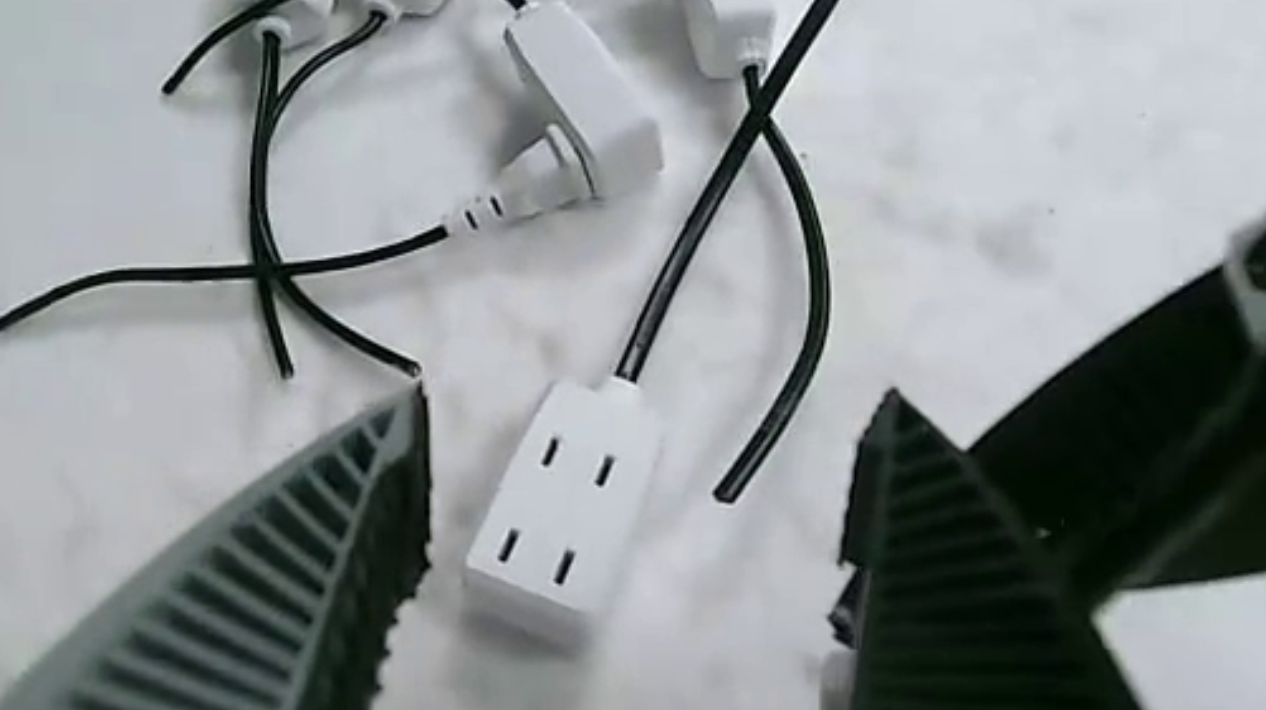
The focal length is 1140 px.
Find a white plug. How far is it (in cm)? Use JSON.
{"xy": [549, 552], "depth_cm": 23.1}
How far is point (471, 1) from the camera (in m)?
0.351
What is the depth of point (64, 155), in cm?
34.2
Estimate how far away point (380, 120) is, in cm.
32.8
